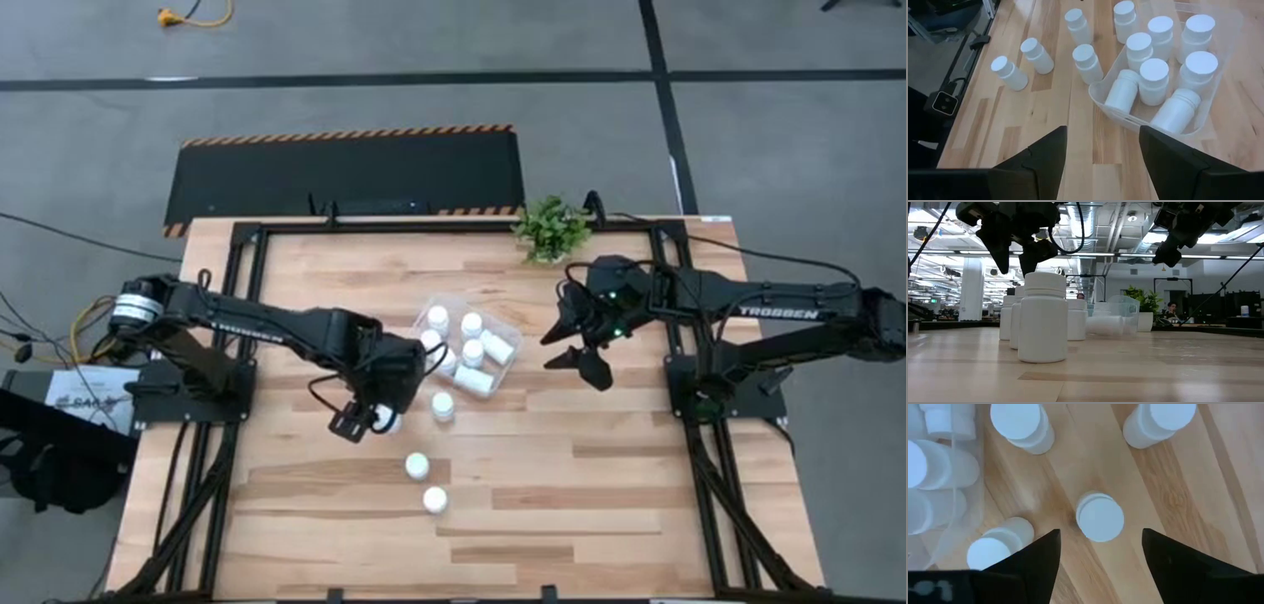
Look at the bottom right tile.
The forward distance from the fingertips along the gripper's axis to the white cap at (1099,517) is 34 mm.
